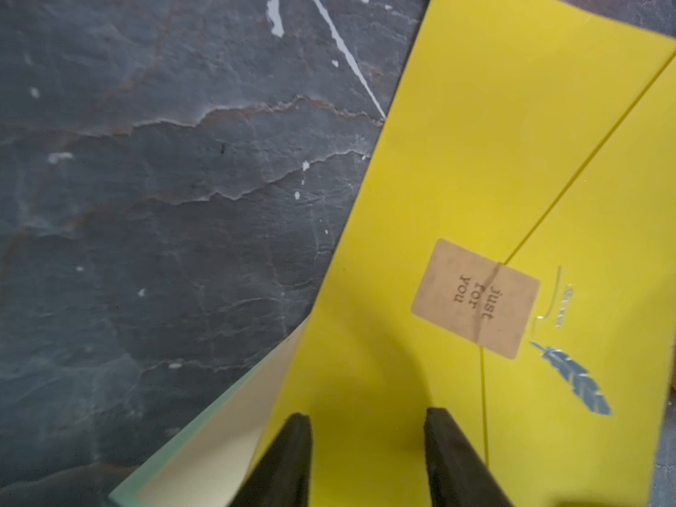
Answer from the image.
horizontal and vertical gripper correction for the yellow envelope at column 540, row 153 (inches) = 2.6 to the right, then 2.7 up
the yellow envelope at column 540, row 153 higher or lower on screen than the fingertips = higher
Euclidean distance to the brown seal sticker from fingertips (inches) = 2.2
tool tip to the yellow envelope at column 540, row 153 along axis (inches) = 2.2
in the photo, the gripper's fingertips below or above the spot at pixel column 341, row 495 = above
